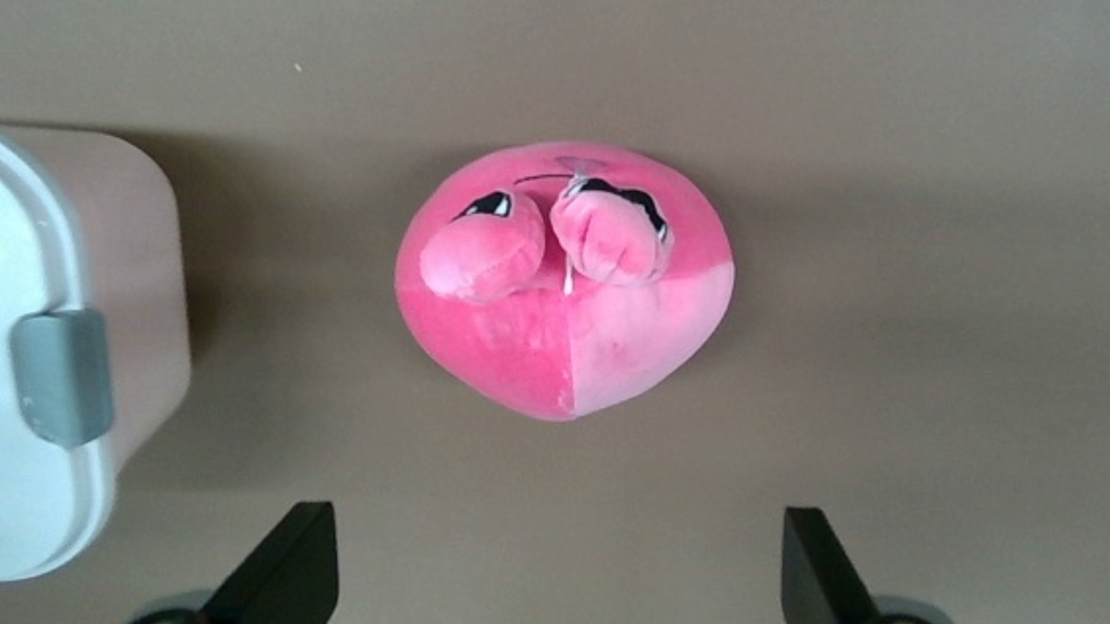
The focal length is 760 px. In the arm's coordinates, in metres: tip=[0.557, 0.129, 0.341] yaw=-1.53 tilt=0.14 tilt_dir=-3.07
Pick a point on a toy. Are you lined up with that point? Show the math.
Toy: at (563, 271)
Where the gripper would land: (589, 274)
Gap right in the picture ≈ -0.012 m
Gap up in the picture ≈ 0.001 m
Picture right, in the arm's axes = (cos(yaw), sin(yaw)) = (cos(-1.53), sin(-1.53)) = (0.041, -0.999)
Picture up, in the arm's axes = (-sin(yaw), cos(yaw)) = (0.999, 0.041)
Move = gap right · picture right + gap up · picture up = -0.012 · (0.041, -0.999) + 0.001 · (0.999, 0.041) = (0.001, 0.012) m
Goal = tip + move = (0.557, 0.129) + (0.001, 0.012) = (0.558, 0.141) m
Distance to move = √(0.001² + 0.012²) = 0.012 m
Lined up (within 0.02 m)? 0.012 < 0.02, so yes
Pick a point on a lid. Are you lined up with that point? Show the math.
Lid: at (50, 393)
Where the gripper would land: (589, 274)
Gap right in the picture ≈ -0.253 m
Gap up in the picture ≈ -0.051 m
Picture right, in the arm's axes = (cos(yaw), sin(yaw)) = (cos(-1.53), sin(-1.53)) = (0.041, -0.999)
Picture up, in the arm's axes = (-sin(yaw), cos(yaw)) = (0.999, 0.041)
Move = gap right · picture right + gap up · picture up = -0.253 · (0.041, -0.999) + (-0.051) · (0.999, 0.041) = (-0.061, 0.251) m
Goal = tip + move = (0.557, 0.129) + (-0.061, 0.251) = (0.496, 0.380) m
Distance to move = √((-0.061)² + 0.251²) = 0.258 m
Lined up (within 0.02 m)? 0.258 ≥ 0.02, so no
